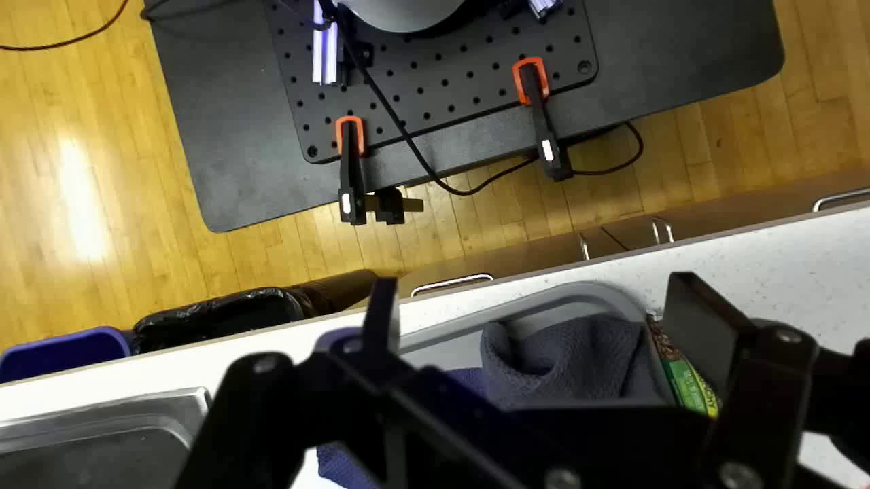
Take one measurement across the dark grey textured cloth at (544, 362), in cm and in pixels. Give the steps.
Physical span ≈ 13.4 cm
Opposite edges: (482, 367), (648, 354)
Span in the image = √((648 − 482)² + (367 − 354)²) = 167 px
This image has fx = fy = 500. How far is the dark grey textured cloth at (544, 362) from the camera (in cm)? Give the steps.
Distance from the camera = focal length × physical span ÷ span in the image = 500 × 13.4 ÷ 167 = 40.1 cm
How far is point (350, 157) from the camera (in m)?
0.488
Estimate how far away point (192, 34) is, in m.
0.545
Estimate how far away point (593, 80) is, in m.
0.459
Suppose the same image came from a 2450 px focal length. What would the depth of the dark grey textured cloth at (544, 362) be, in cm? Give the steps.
Distance from the camera = focal length × physical span ÷ span in the image = 2450 × 13.4 ÷ 167 = 196.6 cm
